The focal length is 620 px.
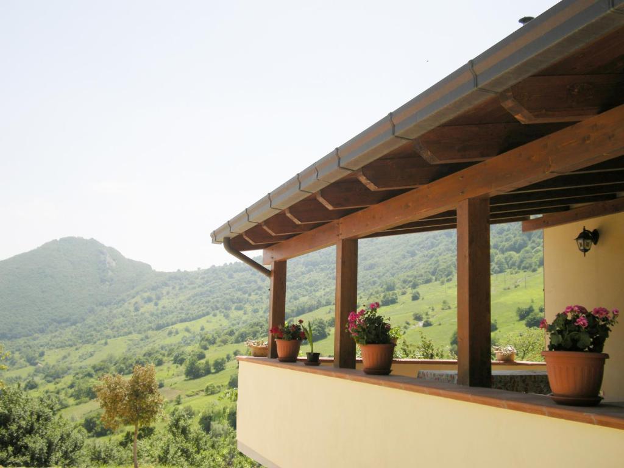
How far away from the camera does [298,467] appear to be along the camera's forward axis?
6.37 m

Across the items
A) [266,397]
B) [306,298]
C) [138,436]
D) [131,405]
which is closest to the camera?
[266,397]

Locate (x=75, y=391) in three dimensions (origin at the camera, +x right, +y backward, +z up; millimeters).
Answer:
(-18642, -48656, -12436)

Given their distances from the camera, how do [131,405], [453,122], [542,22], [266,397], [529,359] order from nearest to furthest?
1. [542,22]
2. [453,122]
3. [266,397]
4. [529,359]
5. [131,405]

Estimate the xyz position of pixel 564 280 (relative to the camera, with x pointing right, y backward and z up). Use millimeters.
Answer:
(3047, -7434, -555)

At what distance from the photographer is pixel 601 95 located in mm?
3184

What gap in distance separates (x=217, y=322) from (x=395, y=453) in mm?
54081

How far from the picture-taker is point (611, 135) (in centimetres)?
322

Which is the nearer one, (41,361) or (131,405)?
(131,405)

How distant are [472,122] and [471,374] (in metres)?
1.68

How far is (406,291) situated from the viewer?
4100 cm

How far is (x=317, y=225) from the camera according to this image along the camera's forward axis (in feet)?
23.1

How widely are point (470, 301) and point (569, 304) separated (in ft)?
12.0

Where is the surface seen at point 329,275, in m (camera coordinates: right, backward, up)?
(1.47, -50.53, -3.42)

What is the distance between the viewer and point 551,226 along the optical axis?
7559 mm

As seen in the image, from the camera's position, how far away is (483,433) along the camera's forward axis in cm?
363

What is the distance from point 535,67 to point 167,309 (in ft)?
215

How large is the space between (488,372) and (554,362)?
1.06 m

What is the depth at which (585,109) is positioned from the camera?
3217 millimetres

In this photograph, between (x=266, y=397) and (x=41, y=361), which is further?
(x=41, y=361)

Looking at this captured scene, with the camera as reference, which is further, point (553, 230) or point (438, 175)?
point (553, 230)

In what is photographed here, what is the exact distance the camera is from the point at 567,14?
7.38 ft

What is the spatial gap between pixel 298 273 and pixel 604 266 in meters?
46.0
